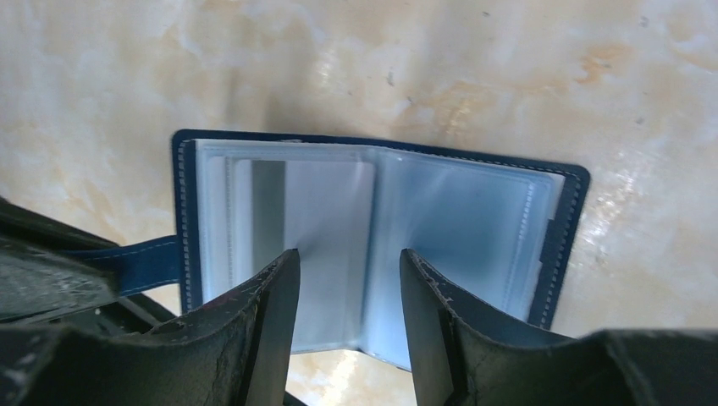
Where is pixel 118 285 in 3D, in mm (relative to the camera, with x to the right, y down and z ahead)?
(-84, 28, 127)

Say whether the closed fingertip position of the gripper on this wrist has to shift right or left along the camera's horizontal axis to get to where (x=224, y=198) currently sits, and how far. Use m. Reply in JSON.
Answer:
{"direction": "left", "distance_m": 0.046}

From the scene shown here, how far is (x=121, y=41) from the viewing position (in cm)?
18.9

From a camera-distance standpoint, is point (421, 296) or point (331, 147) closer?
point (421, 296)

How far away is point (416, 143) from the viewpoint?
0.485 ft

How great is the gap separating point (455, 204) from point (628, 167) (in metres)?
0.059

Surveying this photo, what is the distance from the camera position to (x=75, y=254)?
0.391 ft

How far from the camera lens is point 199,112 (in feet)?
0.598

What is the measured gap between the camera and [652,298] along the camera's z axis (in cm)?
13.2

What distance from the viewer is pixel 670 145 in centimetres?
11.9

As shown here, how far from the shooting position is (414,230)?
15.1cm

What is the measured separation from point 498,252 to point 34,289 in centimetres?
15.8

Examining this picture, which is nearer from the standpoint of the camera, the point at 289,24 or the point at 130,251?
the point at 130,251

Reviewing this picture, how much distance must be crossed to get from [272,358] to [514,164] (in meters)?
0.106

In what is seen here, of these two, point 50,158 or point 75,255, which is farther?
point 50,158

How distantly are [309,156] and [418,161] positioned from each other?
4.3cm

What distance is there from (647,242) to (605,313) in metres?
0.031

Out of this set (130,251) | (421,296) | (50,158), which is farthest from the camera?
(50,158)

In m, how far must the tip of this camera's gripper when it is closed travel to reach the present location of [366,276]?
0.021

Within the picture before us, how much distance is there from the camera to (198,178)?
0.131m

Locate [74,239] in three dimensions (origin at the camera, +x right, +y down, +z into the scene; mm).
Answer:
(-96, 12, 122)

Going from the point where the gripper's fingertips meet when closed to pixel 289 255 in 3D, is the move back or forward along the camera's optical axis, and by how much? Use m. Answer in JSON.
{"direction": "back", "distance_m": 0.019}

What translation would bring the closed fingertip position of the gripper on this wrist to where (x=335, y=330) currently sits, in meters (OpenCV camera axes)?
(-0.007, 0.037, 0.019)

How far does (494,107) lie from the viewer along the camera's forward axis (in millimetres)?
135

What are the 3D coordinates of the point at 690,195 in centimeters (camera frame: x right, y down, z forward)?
(11.0, -0.3, 12.0)

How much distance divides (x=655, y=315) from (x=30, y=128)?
0.347 m

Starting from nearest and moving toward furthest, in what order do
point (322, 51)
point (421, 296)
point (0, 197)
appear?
point (421, 296), point (322, 51), point (0, 197)
